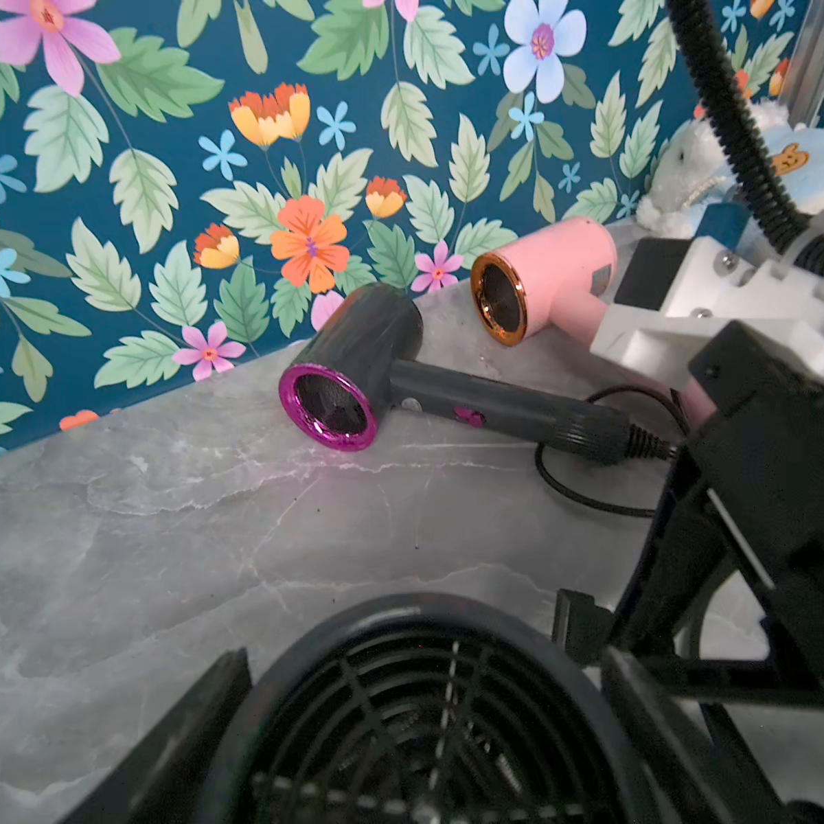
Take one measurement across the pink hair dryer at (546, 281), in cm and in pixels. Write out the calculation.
Real size ≈ 11.5 cm
Endpoints: (470, 280), (608, 282)
Apparent size = √((608 − 470)² + (282 − 280)²) = 138 px
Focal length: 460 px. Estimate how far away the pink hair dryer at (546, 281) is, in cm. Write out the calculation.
Distance from the camera = focal length × real size / apparent size = 460 × 11.5 / 138 = 38.3 cm
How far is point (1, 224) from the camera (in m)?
0.33
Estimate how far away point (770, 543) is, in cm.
9.3
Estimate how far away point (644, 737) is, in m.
0.07
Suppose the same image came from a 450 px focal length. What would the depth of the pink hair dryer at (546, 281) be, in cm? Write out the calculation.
Distance from the camera = focal length × real size / apparent size = 450 × 11.5 / 138 = 37.5 cm
